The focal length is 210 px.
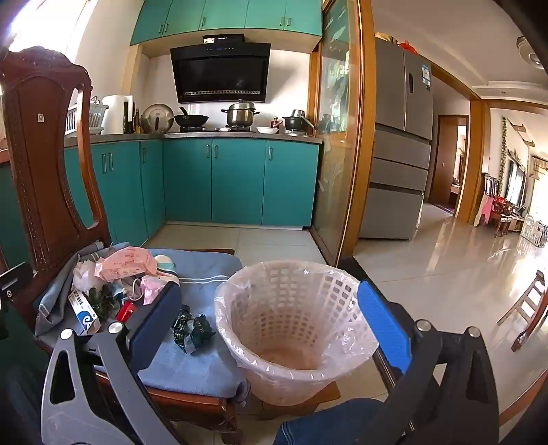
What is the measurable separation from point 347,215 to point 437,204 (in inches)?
162.65

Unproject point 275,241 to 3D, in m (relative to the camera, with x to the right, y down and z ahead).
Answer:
(0.035, 0.147, 1.604)

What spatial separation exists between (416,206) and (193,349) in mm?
2016

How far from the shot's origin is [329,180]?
1397 mm

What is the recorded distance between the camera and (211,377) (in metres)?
0.21

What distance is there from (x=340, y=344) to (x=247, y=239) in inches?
51.36

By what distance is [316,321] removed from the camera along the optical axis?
17.57 inches

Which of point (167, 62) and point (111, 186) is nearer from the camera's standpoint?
point (111, 186)

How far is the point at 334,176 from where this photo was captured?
1.31m

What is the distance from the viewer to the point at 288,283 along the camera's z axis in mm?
444

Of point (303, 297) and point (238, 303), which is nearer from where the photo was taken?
point (238, 303)

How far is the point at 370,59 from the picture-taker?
2.937ft

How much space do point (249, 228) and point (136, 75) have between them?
73.86 inches

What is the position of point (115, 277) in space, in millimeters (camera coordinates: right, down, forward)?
(-292, 103, 305)

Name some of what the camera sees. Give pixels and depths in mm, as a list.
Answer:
- lined bin [295,329]: 459 mm

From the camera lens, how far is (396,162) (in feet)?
4.80

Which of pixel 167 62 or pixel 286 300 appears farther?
pixel 167 62

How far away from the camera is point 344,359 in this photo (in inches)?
8.65
